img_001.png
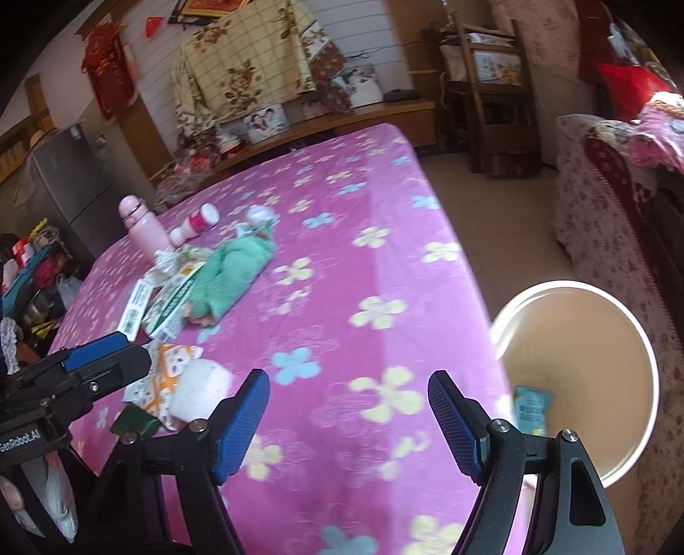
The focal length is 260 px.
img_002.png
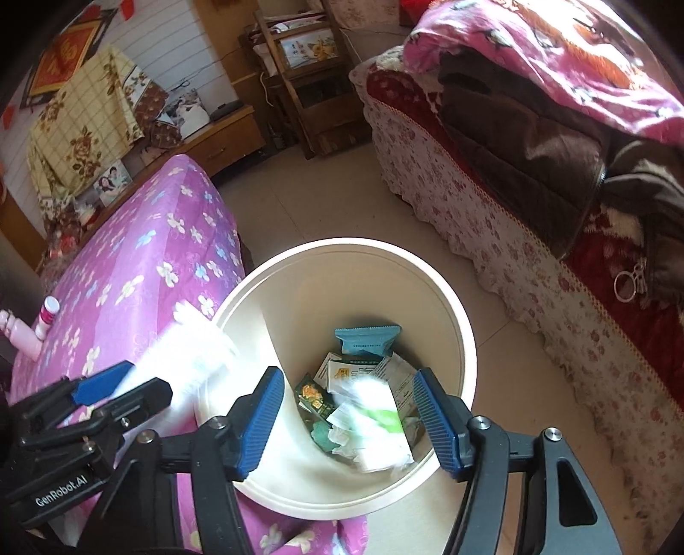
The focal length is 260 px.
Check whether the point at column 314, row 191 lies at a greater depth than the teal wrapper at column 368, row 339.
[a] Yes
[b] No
a
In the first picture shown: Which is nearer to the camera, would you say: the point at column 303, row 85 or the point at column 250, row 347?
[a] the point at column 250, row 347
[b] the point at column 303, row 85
a
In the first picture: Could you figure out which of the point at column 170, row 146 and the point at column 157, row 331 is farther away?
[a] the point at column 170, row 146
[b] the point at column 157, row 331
a
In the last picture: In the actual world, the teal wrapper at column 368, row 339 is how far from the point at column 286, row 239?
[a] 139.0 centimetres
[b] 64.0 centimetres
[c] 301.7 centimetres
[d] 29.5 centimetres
b
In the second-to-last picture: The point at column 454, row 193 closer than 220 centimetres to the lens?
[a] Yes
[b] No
a
